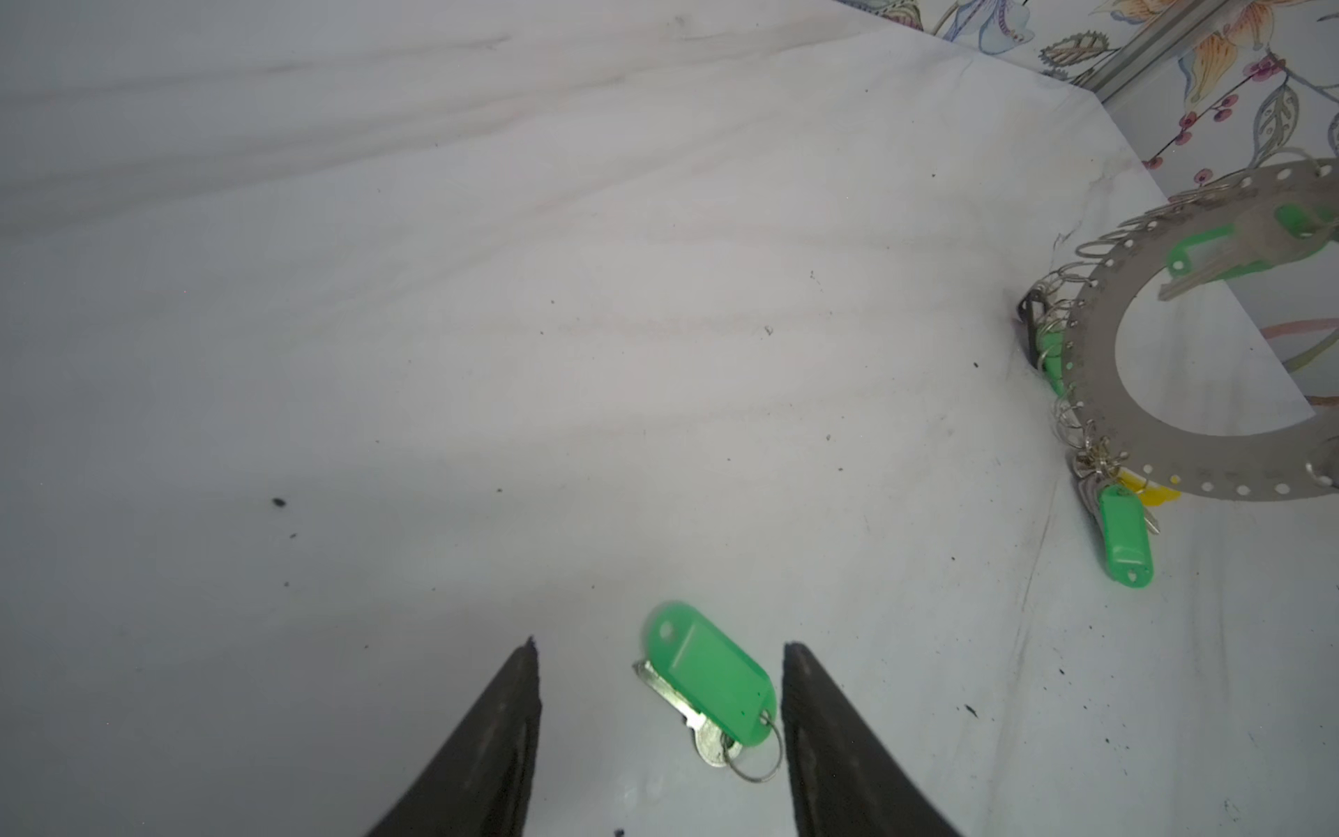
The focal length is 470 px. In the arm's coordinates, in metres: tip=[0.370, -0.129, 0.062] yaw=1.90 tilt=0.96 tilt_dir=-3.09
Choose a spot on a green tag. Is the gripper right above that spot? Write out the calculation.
Green tag: pixel (694, 655)
Spot straight below the gripper: (591, 669)
Offset right in the picture ~ 0.033 m
Offset up in the picture ~ 0.004 m
Picture right, in the arm's axes = (cos(yaw), sin(yaw)) = (cos(1.90), sin(1.90)) = (-0.323, 0.946)
Picture up, in the arm's axes = (-sin(yaw), cos(yaw)) = (-0.946, -0.323)
Move = offset right * picture right + offset up * picture up = 0.033 * (-0.323, 0.946) + 0.004 * (-0.946, -0.323) = (-0.014, 0.030) m
New position = tip + move = (0.370, -0.129) + (-0.014, 0.030) = (0.356, -0.099) m
Length of the move = sqrt((-0.014)**2 + 0.030**2) = 0.033 m
Lined up (within 0.02 m)? 0.033 >= 0.02, so no
